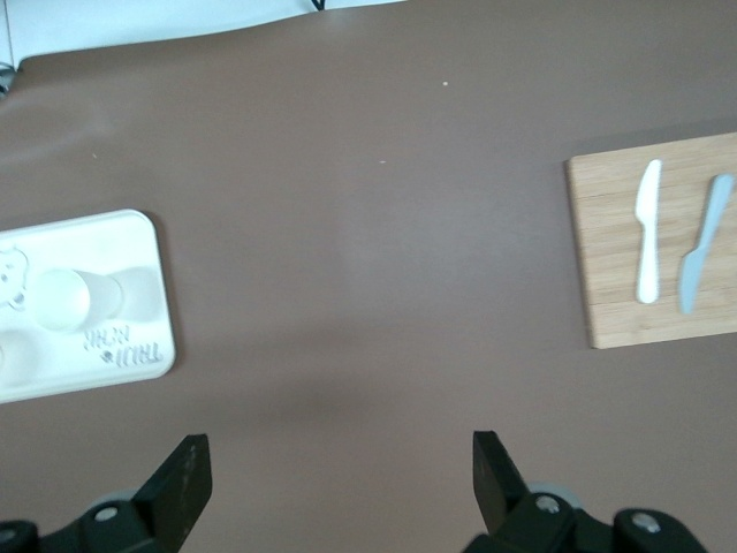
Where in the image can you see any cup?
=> (58,297)
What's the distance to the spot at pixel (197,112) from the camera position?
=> 578 mm.
